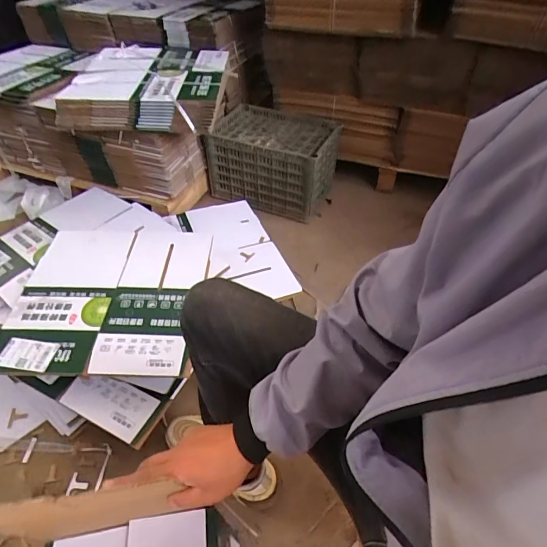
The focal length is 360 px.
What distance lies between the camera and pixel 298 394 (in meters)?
0.438

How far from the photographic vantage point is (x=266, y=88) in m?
1.709

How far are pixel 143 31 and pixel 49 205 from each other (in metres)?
0.801

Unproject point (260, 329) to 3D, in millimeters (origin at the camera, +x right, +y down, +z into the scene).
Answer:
(-19, 85, 548)

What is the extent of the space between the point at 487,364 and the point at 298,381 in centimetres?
25.3

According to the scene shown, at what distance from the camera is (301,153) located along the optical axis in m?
1.321

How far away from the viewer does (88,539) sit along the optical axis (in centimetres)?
55.8

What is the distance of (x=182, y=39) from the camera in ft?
4.760

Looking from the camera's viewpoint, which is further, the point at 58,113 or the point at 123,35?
the point at 123,35

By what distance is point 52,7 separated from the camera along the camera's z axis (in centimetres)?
178.1

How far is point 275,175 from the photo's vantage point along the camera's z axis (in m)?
1.355

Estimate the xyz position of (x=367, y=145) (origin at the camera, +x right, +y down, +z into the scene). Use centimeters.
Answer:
(37.4, -51.3, 145.1)

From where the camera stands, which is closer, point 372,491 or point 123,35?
point 372,491

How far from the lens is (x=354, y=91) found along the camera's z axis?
51.47 inches

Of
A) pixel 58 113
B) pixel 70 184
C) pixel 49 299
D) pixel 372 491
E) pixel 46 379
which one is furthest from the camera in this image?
pixel 70 184

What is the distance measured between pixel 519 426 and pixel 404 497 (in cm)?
11.1

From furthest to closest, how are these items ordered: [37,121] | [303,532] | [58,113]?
[37,121], [58,113], [303,532]

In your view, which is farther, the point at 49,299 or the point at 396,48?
the point at 396,48

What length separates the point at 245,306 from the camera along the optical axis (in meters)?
0.566

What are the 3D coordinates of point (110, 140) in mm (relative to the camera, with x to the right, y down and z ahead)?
(-560, -459, 1251)

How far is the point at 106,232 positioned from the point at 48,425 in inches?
22.81

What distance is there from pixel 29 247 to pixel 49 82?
676mm

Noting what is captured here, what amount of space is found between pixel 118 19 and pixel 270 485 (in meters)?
1.780
